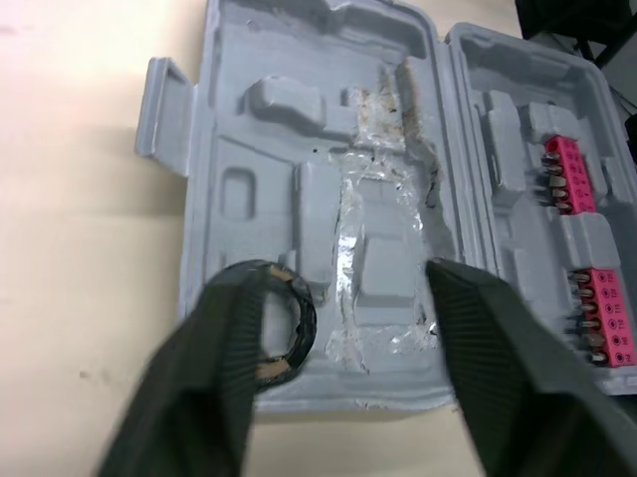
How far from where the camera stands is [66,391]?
133 mm

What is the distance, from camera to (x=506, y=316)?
7.0 cm

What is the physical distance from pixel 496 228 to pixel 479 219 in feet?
0.059

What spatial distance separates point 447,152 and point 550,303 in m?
0.092

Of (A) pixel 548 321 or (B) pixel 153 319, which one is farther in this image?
(A) pixel 548 321

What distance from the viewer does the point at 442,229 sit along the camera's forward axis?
0.185m

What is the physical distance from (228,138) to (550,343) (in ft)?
0.461

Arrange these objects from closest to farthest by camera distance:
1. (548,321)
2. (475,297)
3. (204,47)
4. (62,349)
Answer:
(475,297) → (62,349) → (204,47) → (548,321)

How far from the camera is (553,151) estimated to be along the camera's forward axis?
222mm

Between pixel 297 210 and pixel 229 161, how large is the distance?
35 millimetres

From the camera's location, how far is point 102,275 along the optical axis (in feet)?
0.478

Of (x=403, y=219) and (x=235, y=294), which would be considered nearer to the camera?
(x=235, y=294)

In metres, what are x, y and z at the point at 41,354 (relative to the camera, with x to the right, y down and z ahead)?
(-0.094, 0.040, 0.134)

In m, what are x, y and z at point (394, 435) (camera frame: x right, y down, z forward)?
(0.032, 0.081, 0.159)

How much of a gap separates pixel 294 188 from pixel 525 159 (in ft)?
0.452

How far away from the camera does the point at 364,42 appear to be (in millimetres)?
213

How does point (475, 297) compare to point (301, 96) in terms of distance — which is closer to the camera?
point (475, 297)

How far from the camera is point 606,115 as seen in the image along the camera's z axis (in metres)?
0.243

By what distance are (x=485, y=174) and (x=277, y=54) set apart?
120 mm

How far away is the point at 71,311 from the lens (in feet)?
0.459

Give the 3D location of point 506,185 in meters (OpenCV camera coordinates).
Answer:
(0.096, -0.026, 0.196)

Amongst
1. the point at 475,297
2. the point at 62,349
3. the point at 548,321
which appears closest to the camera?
the point at 475,297

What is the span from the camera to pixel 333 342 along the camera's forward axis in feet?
0.513
